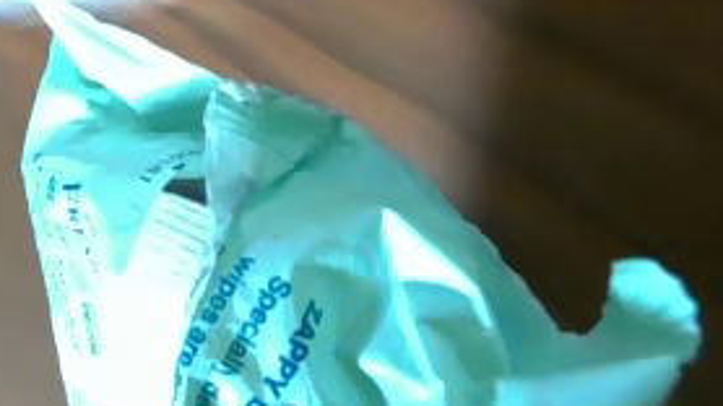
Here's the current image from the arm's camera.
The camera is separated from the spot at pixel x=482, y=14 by 13.8 centimeters.
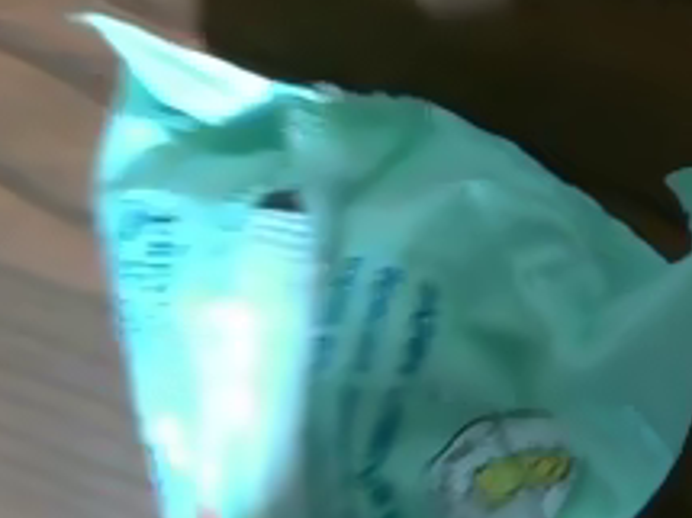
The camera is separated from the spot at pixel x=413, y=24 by 11.1 centimeters.
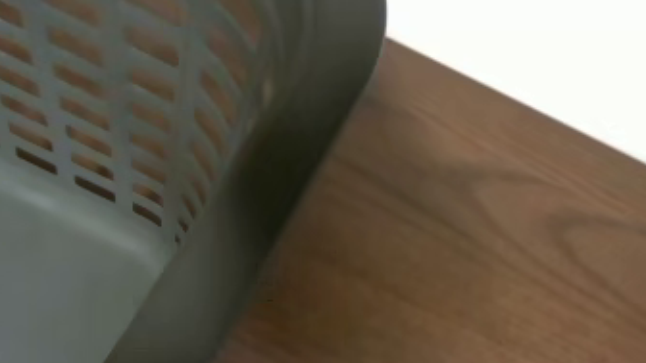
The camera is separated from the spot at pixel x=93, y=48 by 26.8 centimeters.
